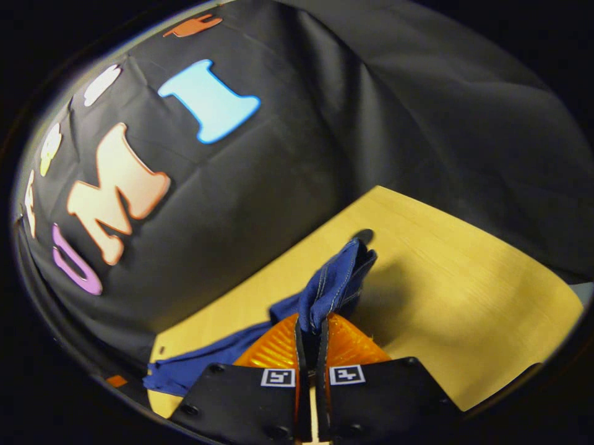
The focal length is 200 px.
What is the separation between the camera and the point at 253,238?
558mm

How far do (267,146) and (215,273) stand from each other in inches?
17.52

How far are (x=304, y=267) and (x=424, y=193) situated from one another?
21.45 inches

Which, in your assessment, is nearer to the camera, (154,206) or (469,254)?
(469,254)

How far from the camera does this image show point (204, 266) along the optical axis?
54.7 centimetres

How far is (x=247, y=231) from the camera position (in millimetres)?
550

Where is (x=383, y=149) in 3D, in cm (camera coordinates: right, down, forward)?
(27.1, -26.6, 55.5)

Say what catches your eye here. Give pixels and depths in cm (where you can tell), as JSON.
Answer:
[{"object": "table", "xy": [459, 272], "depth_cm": 19.4}, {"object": "jeans", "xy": [338, 278]}]

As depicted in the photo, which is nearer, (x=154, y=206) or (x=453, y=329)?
(x=453, y=329)

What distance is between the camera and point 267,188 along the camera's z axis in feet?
1.75

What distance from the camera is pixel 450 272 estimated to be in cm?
20.5

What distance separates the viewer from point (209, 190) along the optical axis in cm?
50.4

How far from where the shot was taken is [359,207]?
508 mm

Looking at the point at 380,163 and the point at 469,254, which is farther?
the point at 380,163

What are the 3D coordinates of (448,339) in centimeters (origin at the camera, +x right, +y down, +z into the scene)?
(16.6, 14.8, 13.3)

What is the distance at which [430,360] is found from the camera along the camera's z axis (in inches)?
4.97

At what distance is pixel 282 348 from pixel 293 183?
49.7 cm

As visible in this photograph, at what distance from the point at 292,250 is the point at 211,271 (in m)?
0.26
